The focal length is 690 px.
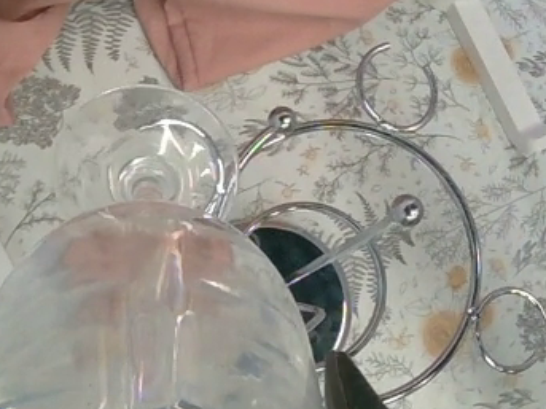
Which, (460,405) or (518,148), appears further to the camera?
(518,148)

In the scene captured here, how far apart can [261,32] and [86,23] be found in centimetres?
14.4

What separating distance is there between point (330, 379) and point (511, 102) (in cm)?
58.8

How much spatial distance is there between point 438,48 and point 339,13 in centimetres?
13.0

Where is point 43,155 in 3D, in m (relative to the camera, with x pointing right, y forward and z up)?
(-0.179, 0.552, 0.037)

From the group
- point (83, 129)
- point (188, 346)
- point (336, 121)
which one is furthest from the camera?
point (336, 121)

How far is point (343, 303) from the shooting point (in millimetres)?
573

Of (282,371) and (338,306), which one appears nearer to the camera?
(282,371)

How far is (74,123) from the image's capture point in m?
0.564

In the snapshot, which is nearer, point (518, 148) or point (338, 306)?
point (338, 306)

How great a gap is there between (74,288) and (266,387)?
44 mm

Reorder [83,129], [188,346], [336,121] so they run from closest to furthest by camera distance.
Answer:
1. [188,346]
2. [83,129]
3. [336,121]

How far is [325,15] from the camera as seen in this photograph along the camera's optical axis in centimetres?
58.3

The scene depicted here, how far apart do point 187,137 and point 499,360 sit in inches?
13.39

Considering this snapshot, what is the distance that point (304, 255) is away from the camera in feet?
1.872

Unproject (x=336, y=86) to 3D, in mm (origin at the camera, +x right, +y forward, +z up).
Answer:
(59, 630, 105)

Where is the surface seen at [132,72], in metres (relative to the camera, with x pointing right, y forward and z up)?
(-0.115, 0.586, 0.108)

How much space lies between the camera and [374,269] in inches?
23.51

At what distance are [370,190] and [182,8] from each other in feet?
0.721

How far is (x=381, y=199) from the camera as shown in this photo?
2.019ft

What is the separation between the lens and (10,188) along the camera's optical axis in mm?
540

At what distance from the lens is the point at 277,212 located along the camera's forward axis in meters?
0.588

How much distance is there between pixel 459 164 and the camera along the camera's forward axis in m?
0.643
